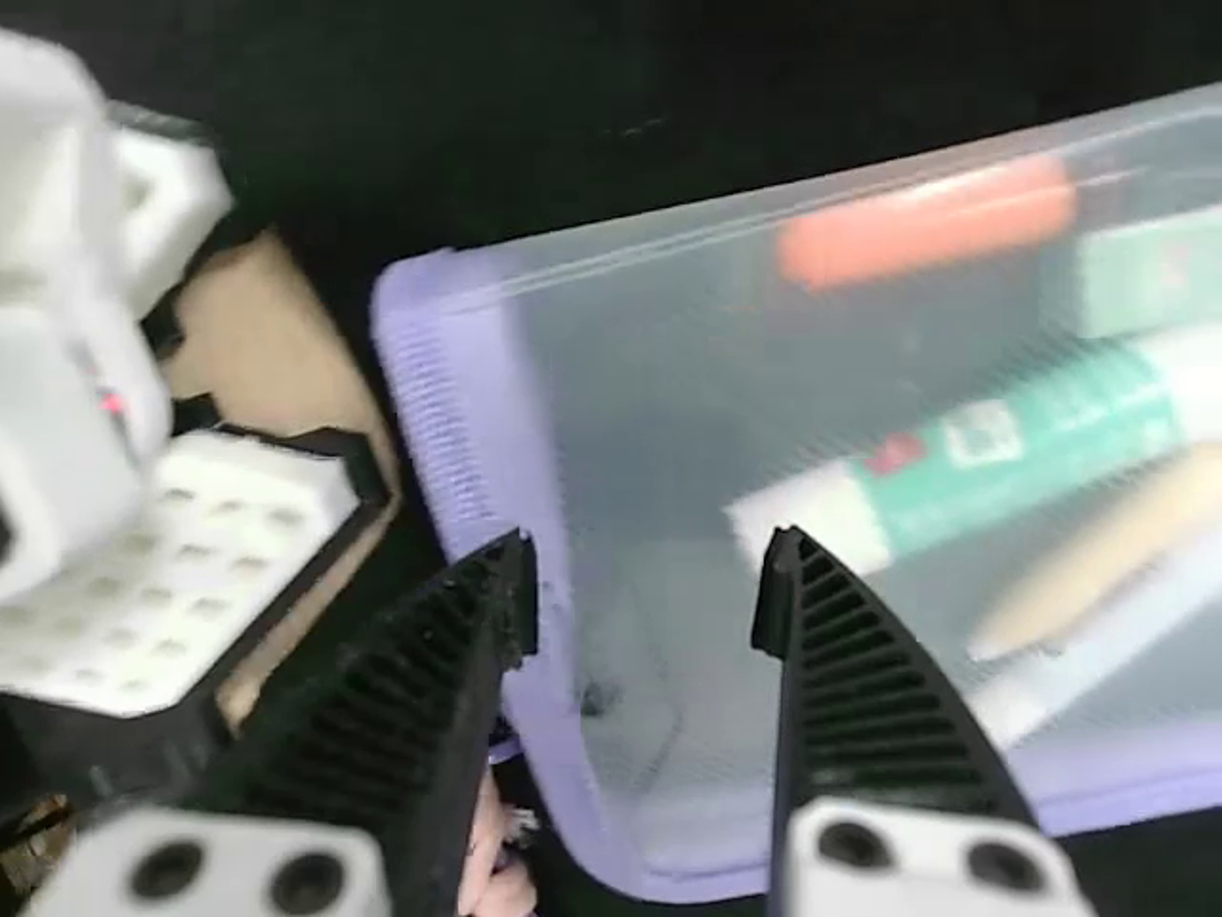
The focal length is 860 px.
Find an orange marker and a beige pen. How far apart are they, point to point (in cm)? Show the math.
Orange marker: at (1020, 201), depth ≈ 14.3 cm
Beige pen: at (1177, 501), depth ≈ 15.7 cm
Gap in the image plane ≈ 6.1 cm
Depth gap = 15.7 − 14.3 = 1.4 cm
Distance = √(gap in the image plane² + depth gap²) = √(6.1² + 1.4²) = 6.3 cm
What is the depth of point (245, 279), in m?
0.151
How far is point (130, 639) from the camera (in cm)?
15.7
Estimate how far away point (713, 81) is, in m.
0.141
